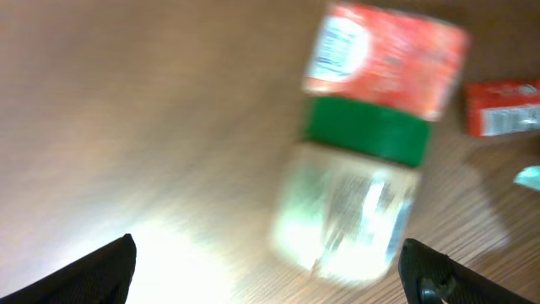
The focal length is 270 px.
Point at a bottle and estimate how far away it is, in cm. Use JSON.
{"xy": [353, 180], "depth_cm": 17.3}
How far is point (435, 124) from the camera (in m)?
0.178
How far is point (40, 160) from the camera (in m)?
0.247
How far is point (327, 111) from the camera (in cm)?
17.7
